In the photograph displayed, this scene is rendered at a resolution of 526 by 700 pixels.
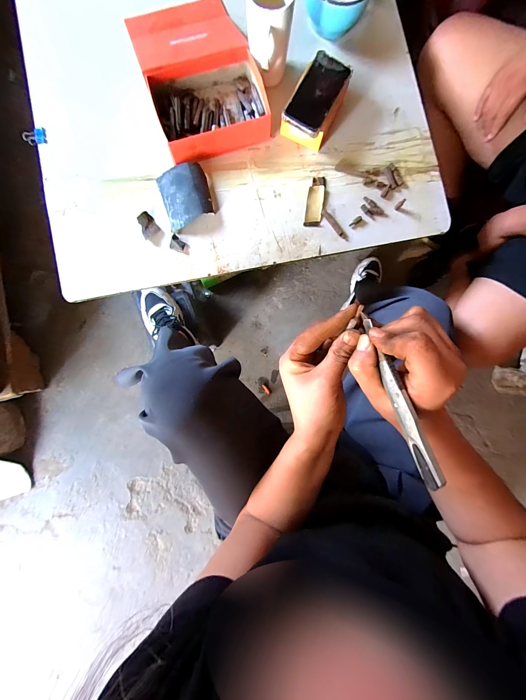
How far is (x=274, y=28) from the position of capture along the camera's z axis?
458mm

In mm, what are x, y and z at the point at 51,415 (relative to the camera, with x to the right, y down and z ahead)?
(-718, 220, 914)

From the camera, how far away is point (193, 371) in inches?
12.80

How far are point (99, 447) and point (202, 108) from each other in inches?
39.92

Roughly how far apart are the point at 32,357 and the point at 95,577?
30.46 inches

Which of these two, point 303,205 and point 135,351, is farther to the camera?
point 135,351

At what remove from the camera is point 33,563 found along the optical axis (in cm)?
90.9

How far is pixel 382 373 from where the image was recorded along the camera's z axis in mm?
224

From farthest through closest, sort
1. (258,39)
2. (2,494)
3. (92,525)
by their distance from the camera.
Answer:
1. (2,494)
2. (92,525)
3. (258,39)

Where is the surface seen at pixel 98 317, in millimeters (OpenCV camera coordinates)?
(-600, -119, 988)

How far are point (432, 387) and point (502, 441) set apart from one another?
1137 mm

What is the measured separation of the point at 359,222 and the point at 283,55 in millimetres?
346

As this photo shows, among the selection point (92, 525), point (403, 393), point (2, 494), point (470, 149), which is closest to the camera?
point (403, 393)

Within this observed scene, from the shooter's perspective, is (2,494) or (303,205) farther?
(2,494)

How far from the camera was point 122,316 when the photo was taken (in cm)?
93.2

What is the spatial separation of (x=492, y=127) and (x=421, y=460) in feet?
2.687

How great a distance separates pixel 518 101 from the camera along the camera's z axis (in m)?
0.560

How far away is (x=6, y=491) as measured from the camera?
1090mm

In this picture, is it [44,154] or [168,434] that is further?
[44,154]

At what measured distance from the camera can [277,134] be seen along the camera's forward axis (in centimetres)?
54.6

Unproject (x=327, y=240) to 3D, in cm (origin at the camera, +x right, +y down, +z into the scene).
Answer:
(13.2, -22.2, 54.4)

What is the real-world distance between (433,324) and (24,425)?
1.246 m

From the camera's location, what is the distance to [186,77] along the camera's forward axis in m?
0.518
